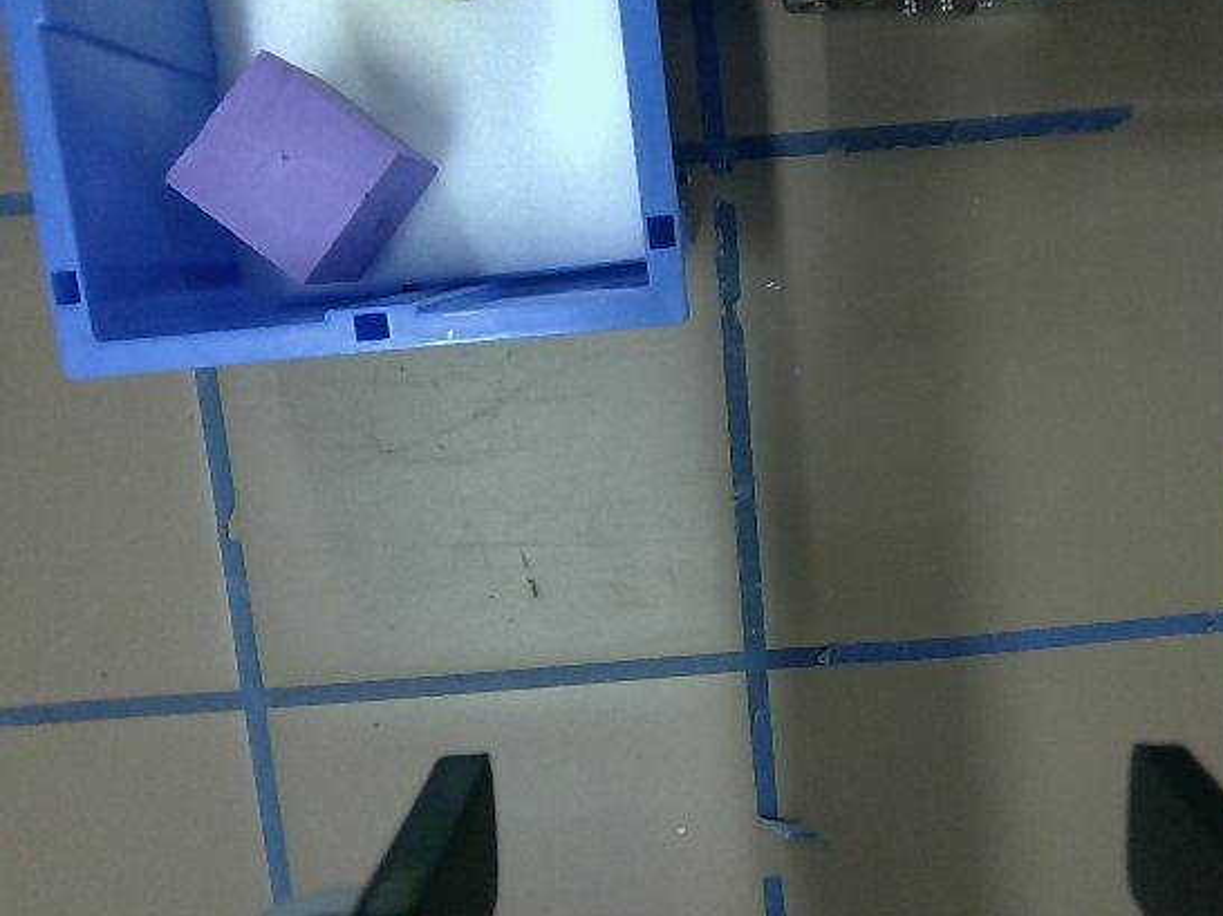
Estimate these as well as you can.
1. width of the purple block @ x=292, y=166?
77 mm
